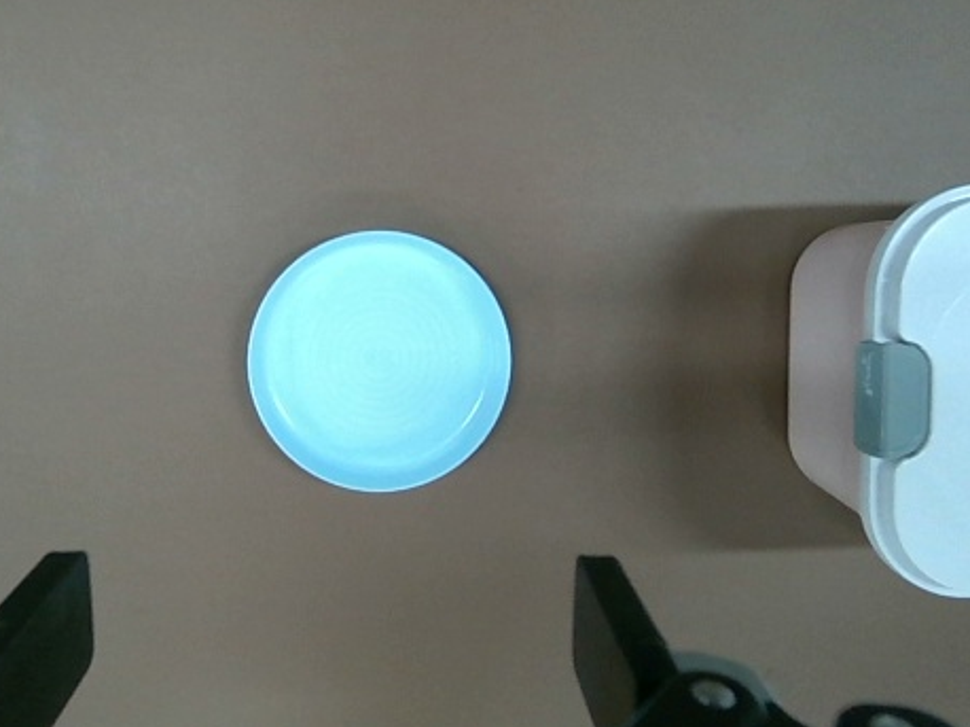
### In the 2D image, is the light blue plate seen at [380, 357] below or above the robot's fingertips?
above

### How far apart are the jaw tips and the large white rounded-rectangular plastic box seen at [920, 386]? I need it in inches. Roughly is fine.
17 in

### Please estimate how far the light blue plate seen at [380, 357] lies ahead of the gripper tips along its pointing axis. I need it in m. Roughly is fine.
0.43 m

